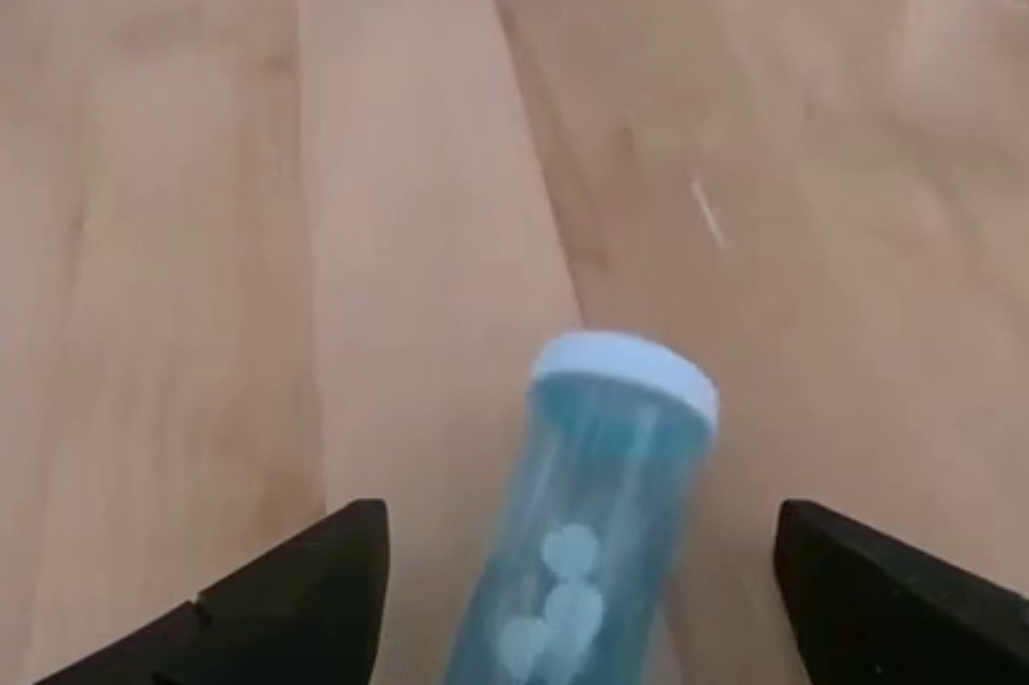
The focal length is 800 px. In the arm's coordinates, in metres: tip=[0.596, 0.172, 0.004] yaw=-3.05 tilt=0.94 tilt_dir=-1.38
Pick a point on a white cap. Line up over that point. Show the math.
White cap: pixel (629, 371)
Spot straight below the gripper: (594, 523)
Error right in the image: about 0.006 m
Error up in the image: about 0.015 m
Image right, in the arm's axes = (cos(yaw), sin(yaw)) = (cos(-3.05), sin(-3.05)) = (-0.996, -0.091)
Image up, in the arm's axes = (-sin(yaw), cos(yaw)) = (0.091, -0.996)
Move = error right * image right + error up * image up = 0.006 * (-0.996, -0.091) + 0.015 * (0.091, -0.996) = (-0.005, -0.015) m
Target = tip + move = (0.596, 0.172) + (-0.005, -0.015) = (0.591, 0.157) m
Length of the move = sqrt((-0.005)^2 + (-0.015)^2) = 0.016 m
Lined up before the move (within 0.02 m)? 0.016 < 0.02, so yes
